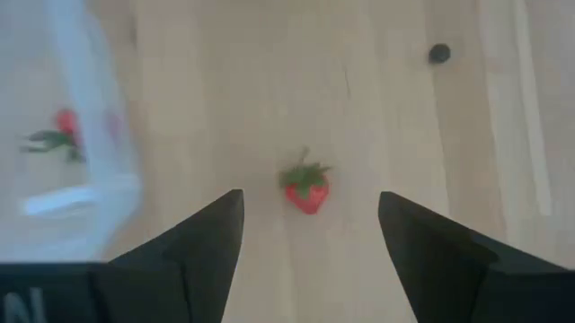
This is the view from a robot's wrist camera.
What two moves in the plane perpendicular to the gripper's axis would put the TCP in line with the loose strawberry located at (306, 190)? Right: 0.5cm and down: 4.6cm.
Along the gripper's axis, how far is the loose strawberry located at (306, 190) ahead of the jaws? Approximately 10.8cm.
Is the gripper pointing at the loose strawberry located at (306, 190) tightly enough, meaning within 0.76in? No.
